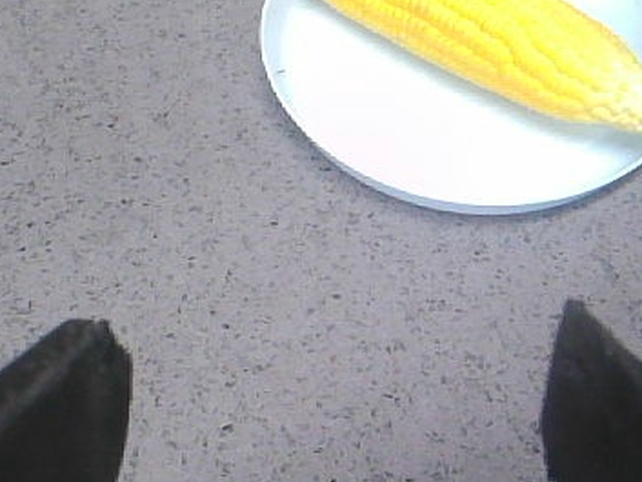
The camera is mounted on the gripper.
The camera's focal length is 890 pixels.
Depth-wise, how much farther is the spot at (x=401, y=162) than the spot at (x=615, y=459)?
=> Approximately 25.5cm.
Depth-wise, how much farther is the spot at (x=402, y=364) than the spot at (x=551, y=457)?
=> Approximately 19.8cm.
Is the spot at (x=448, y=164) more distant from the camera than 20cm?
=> Yes.
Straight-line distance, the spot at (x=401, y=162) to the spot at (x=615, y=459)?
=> Approximately 26.1cm.
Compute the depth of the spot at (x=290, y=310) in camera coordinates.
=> Approximately 32.5cm.
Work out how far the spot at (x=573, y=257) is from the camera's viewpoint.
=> Approximately 33.6cm.
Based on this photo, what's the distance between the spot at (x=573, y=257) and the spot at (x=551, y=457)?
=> Approximately 23.1cm.
